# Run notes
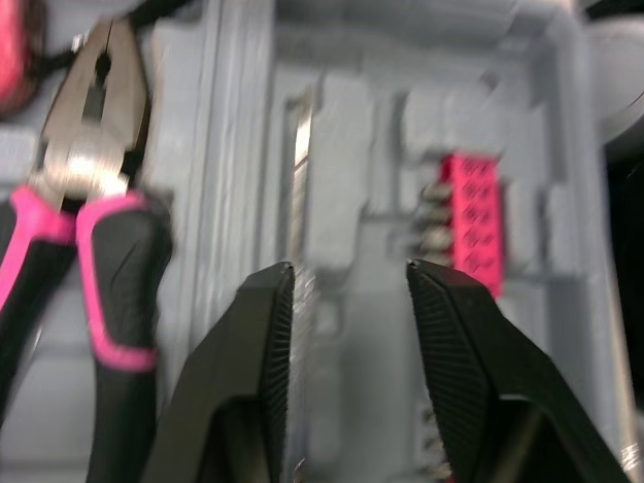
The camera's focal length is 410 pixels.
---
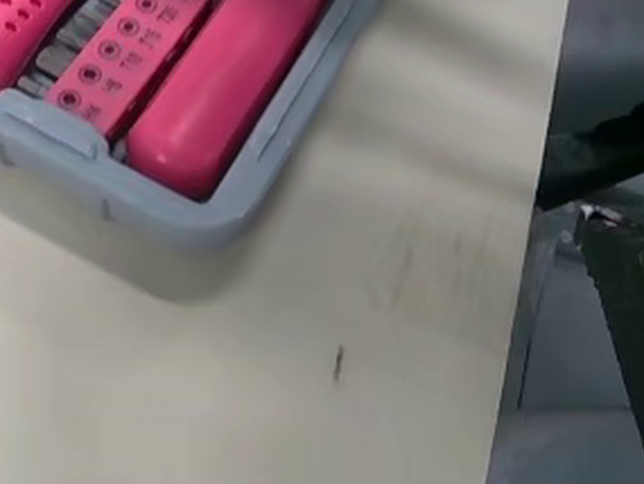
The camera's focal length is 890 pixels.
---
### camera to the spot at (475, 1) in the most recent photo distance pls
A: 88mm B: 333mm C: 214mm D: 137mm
C: 214mm

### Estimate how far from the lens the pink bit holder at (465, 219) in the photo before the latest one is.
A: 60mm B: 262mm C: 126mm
C: 126mm

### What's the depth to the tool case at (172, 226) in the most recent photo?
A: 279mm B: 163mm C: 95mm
B: 163mm

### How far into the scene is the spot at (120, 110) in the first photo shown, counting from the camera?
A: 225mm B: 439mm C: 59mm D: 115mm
D: 115mm

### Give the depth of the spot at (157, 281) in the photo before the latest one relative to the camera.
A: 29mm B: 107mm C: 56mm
B: 107mm

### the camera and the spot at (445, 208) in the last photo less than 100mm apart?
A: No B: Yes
A: No

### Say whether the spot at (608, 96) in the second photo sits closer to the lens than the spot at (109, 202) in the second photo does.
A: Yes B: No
B: No

